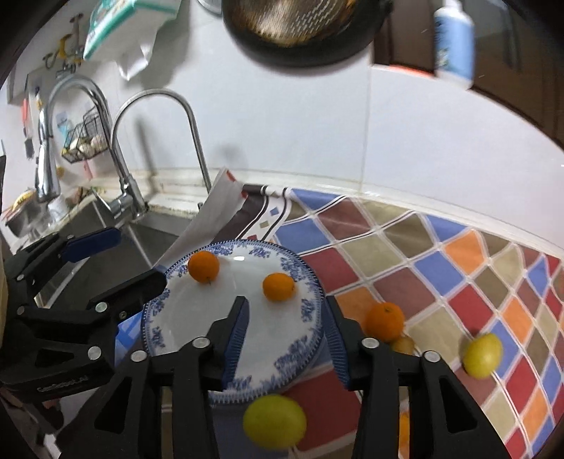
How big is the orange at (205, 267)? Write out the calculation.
Real span ≈ 4.1 cm
Opposite edges: (189, 258), (217, 274)
Apparent span = √((217 - 189)² + (274 - 258)²) = 32 px
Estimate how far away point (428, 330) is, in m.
0.20
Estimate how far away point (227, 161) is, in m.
0.39
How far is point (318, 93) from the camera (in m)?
0.25
